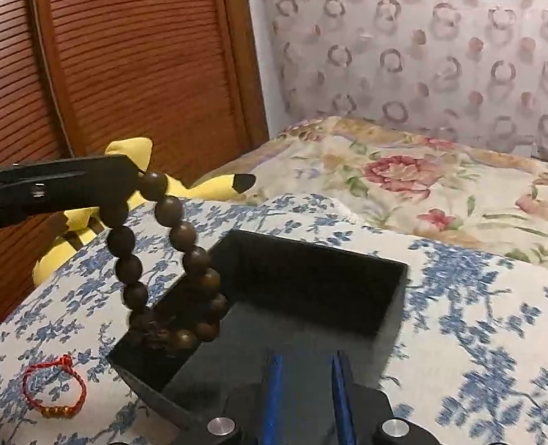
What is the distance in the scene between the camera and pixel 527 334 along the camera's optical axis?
0.591 ft

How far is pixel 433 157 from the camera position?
1127 mm

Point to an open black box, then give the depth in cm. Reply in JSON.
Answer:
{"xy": [310, 285], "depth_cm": 22.6}

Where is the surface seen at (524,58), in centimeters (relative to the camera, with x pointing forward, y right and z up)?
(133.7, 129.0, 96.3)

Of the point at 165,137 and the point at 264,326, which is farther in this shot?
the point at 165,137

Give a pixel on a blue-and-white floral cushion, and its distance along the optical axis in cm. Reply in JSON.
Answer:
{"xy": [533, 375], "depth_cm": 15.3}

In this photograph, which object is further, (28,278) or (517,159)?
(517,159)

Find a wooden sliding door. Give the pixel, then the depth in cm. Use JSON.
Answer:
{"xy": [115, 40], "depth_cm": 82.7}

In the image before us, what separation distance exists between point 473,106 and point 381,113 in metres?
0.571

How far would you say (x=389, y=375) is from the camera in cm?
18.4

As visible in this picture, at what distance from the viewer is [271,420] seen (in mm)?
78

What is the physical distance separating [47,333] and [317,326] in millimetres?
265

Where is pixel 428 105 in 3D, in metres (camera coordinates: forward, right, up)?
(1.800, 0.882, 0.721)

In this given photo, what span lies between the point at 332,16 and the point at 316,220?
1.965 meters

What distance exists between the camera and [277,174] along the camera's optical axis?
1.080 meters

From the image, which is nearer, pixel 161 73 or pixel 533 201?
pixel 533 201

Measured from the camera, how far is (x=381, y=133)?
1322mm

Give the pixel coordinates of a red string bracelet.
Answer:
(53, 389)

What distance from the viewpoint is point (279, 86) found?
2.259m

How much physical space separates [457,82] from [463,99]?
110mm

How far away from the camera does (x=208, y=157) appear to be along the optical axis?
1.269 meters
